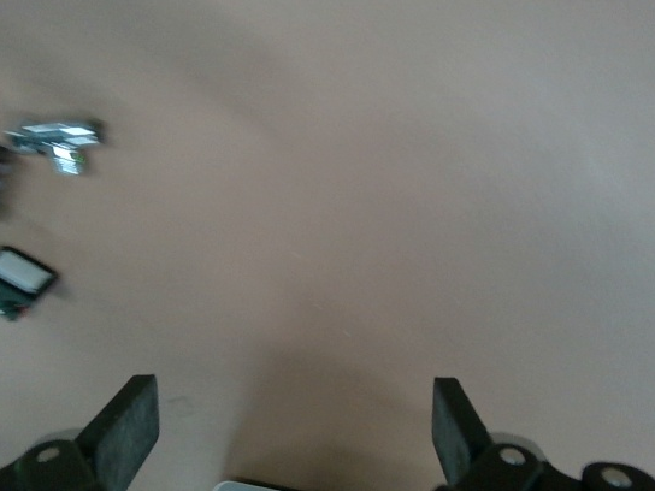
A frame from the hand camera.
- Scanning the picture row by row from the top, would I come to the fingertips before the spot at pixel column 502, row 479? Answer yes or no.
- Yes.
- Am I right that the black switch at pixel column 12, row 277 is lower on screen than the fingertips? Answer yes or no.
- No.
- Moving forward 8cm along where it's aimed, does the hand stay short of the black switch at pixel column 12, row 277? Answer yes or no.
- Yes.
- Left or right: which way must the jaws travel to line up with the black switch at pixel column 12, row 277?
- Left.
